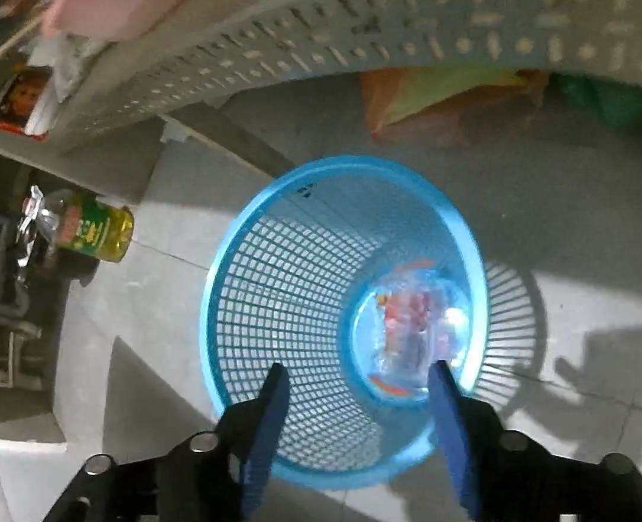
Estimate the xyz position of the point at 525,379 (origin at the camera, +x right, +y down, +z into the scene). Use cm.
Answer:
(22.5, 13.0, 34.2)

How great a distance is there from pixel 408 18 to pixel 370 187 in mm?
200

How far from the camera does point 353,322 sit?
453mm

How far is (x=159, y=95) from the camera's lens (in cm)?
25.7

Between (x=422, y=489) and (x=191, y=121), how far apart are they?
52.6 cm

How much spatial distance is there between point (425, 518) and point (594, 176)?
1.571 ft

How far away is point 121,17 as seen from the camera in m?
0.216

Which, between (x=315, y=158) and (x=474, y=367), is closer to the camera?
(x=474, y=367)

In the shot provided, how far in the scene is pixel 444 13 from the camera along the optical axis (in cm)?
10.4

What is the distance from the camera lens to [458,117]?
1.403 feet

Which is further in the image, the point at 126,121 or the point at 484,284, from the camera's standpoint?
the point at 126,121

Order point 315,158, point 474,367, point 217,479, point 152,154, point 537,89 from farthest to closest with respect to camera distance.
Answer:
1. point 152,154
2. point 315,158
3. point 537,89
4. point 474,367
5. point 217,479

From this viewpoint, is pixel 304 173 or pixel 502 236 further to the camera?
pixel 502 236

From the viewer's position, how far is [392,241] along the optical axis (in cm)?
39.8

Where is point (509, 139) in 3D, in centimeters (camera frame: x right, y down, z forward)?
(24.1, -16.2, 41.0)

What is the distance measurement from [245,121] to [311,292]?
1.535 ft

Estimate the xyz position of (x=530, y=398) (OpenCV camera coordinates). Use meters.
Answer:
(0.229, 0.151, 0.333)

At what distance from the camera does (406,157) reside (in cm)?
49.1

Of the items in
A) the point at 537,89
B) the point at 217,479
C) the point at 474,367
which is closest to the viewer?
the point at 217,479

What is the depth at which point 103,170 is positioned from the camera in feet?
2.753

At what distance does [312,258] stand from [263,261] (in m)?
0.067

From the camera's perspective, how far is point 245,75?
0.647 feet

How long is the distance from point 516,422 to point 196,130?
1.648 ft
